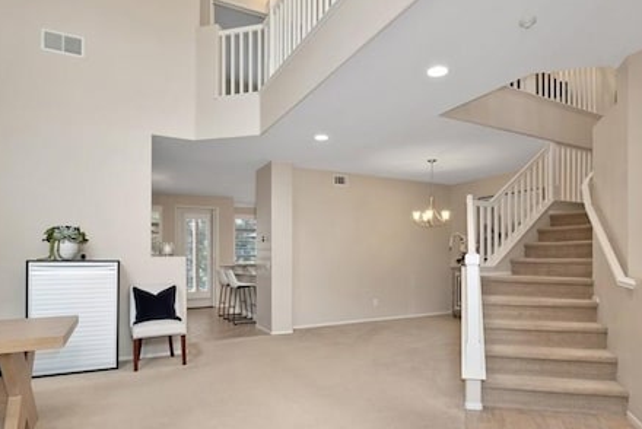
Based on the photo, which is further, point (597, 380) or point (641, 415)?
point (597, 380)

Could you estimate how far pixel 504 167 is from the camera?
644 cm

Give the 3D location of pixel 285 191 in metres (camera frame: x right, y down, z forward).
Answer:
(-0.49, -0.30, 6.16)

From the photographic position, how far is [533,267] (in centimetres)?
452

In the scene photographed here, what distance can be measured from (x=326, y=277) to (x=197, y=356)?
2.50 metres

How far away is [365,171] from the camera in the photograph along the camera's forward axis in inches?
272

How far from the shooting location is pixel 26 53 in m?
4.60

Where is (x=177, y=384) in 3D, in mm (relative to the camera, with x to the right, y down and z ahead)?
(-1258, 1518, 3731)

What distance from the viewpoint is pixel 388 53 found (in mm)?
2909

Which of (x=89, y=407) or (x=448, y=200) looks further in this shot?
(x=448, y=200)

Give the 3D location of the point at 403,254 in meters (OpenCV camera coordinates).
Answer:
(1.52, 0.74, 7.45)

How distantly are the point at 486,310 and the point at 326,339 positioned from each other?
8.21 feet

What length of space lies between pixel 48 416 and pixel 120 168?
103 inches

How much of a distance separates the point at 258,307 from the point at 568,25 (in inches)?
213

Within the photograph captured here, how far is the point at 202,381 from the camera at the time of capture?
149 inches

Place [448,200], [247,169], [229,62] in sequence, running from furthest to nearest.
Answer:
[448,200], [247,169], [229,62]

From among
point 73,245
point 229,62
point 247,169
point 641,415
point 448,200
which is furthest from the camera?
point 448,200

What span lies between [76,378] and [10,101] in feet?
9.04

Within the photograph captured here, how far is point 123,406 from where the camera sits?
3225mm

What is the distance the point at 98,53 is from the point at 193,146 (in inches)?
51.0

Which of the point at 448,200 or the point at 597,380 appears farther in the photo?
the point at 448,200

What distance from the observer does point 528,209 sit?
4.99 m

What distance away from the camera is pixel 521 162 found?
6.02 metres
